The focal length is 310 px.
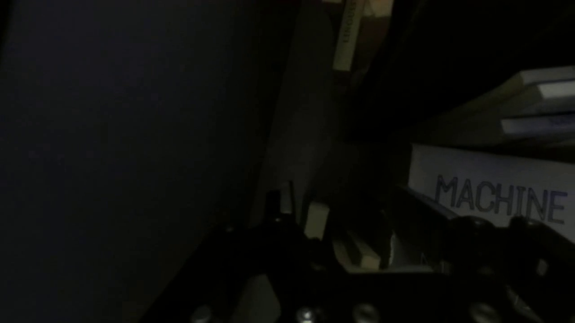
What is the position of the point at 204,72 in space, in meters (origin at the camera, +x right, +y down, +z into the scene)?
(-0.035, -0.040, 0.138)

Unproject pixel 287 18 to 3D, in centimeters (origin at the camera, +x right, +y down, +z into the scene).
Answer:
(0.4, -13.5, 29.0)

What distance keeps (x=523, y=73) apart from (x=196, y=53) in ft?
0.410

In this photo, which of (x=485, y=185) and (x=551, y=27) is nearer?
(x=551, y=27)

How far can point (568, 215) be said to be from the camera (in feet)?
0.481

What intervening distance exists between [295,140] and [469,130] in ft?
0.647

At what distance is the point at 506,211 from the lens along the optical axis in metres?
0.149

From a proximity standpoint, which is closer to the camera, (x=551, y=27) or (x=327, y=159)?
(x=551, y=27)

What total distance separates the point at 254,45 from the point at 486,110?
0.140m

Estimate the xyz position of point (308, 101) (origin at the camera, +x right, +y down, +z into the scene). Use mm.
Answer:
(27, -63, 326)

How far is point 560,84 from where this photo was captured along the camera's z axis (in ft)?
0.338

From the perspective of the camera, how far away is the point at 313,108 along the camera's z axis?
0.324 metres

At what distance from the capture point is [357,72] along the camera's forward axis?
0.214 m

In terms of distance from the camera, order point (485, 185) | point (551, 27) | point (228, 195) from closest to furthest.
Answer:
point (551, 27)
point (485, 185)
point (228, 195)

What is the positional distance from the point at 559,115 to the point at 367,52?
0.277ft

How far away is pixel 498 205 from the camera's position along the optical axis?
0.150 m

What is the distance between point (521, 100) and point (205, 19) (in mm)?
125

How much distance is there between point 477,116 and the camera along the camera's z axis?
5.31 inches

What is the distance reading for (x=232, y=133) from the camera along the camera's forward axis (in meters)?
0.198

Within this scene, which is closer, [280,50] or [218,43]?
[218,43]

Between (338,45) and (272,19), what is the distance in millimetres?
95

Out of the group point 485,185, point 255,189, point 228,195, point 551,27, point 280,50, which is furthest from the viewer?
point 255,189

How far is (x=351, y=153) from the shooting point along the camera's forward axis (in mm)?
317
